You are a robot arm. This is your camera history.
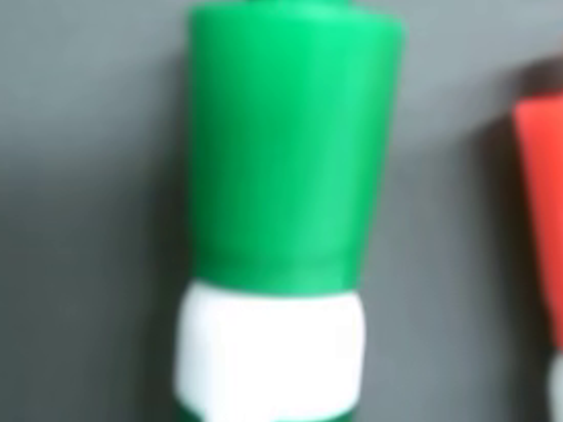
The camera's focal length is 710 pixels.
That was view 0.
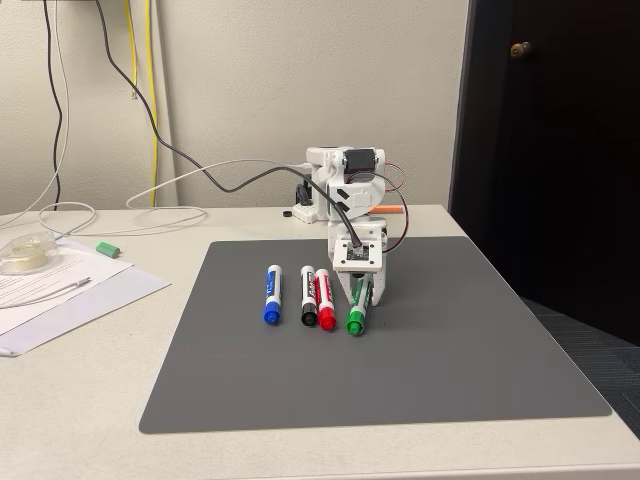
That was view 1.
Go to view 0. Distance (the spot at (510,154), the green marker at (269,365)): 3.5 cm.
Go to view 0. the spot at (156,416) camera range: 7.9 cm.
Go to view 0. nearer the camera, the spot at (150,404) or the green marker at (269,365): The green marker at (269,365).
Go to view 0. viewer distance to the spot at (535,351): 7.8 cm.
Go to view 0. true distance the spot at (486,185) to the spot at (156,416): 4.4 cm.
